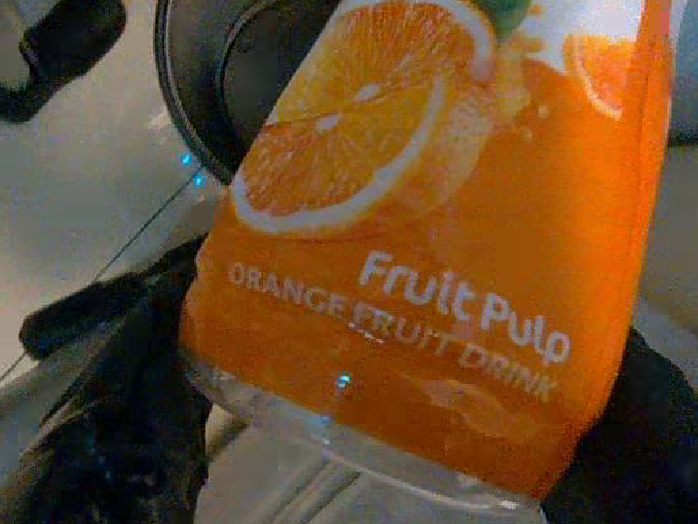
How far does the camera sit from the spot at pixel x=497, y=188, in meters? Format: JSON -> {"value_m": 0.062}
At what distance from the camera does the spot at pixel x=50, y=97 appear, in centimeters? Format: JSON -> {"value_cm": 56.1}
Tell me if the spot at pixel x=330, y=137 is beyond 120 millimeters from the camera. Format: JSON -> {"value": false}
